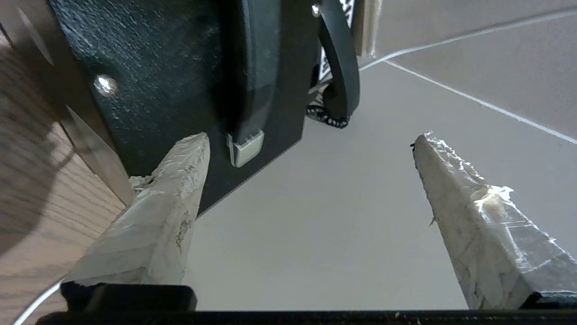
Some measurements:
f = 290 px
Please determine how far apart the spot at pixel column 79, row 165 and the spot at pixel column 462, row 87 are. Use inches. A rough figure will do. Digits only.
20
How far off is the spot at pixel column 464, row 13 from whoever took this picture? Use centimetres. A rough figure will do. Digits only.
35
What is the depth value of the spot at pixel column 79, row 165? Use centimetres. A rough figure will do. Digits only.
29
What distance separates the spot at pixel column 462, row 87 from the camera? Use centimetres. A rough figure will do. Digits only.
43
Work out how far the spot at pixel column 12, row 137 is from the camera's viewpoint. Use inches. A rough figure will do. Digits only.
9
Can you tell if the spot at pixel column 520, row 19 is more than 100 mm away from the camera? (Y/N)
Y
